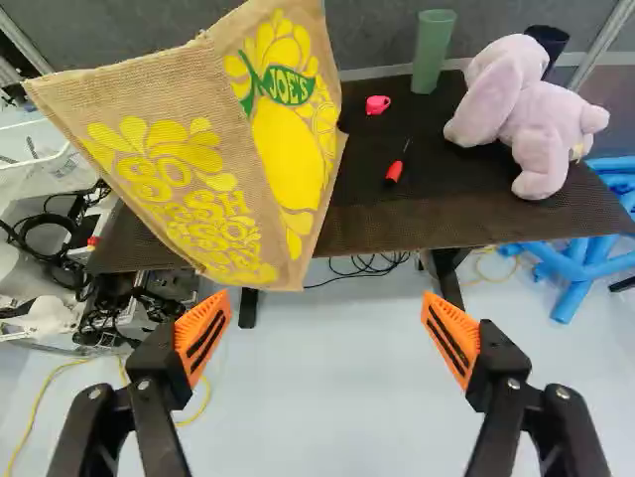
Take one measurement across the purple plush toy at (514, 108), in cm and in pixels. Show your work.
Actual size ≈ 26.8 cm
Edges: (466, 69), (576, 158)
Apparent size = √((576 − 466)² + (158 − 69)²) = 141 px
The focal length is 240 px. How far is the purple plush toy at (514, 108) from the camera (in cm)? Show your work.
Distance from the camera = focal length × actual size ÷ apparent size = 240 × 26.8 ÷ 141 = 45.6 cm
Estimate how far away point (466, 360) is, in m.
0.124
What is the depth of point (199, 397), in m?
0.916
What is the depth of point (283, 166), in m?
0.402
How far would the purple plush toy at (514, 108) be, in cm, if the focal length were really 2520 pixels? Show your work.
Distance from the camera = focal length × actual size ÷ apparent size = 2520 × 26.8 ÷ 141 = 479.0 cm
